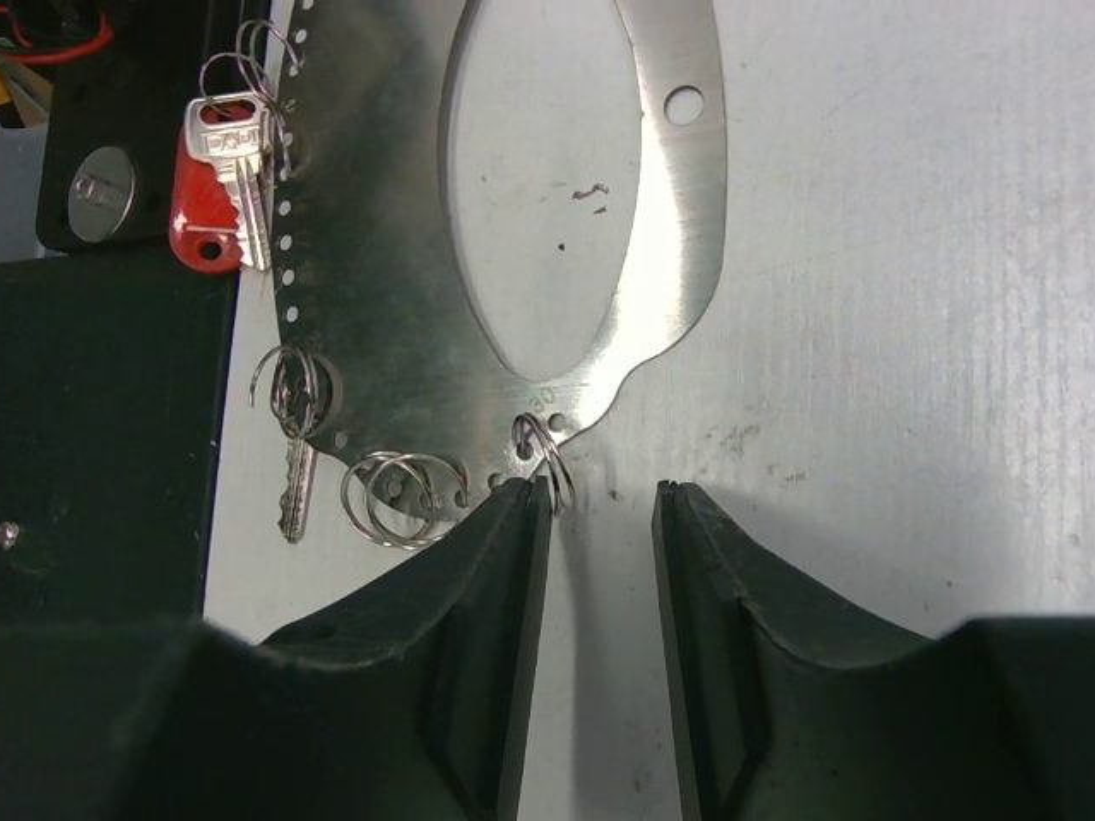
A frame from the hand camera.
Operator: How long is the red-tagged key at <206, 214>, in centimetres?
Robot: around 3.0 centimetres
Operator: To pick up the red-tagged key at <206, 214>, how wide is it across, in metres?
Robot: around 0.015 metres
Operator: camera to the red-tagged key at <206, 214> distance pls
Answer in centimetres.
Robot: around 20.4 centimetres
